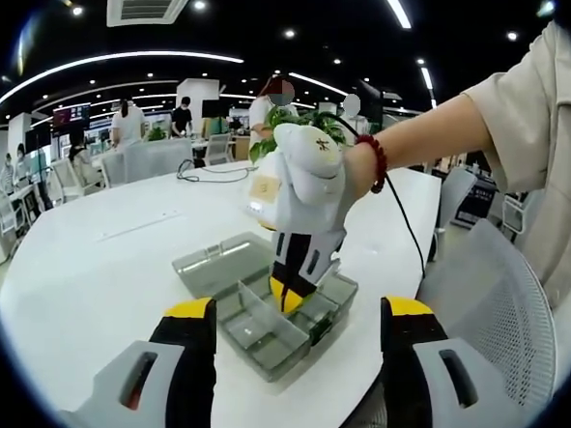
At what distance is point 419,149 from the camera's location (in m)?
0.158

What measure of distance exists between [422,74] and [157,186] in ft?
17.588

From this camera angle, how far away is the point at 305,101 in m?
5.073

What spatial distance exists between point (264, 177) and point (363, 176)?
0.086 metres

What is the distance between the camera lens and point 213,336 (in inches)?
3.28

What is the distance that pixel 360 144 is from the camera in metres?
0.170

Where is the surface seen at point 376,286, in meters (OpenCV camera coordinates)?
(0.146, 0.119, 0.294)

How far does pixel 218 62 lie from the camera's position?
12.420ft

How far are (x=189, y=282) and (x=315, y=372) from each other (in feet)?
0.657

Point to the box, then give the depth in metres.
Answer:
(263,345), 0.201 metres

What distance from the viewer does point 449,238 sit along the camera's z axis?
74.41 inches

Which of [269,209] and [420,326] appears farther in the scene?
[269,209]

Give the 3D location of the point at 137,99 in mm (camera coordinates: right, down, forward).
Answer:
(-4481, -3339, 4160)

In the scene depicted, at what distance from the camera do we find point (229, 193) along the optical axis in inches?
27.28

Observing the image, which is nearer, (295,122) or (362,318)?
(362,318)

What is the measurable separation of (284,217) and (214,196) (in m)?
0.587

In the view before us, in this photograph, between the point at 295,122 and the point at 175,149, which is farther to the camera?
the point at 175,149

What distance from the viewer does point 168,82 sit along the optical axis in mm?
4160
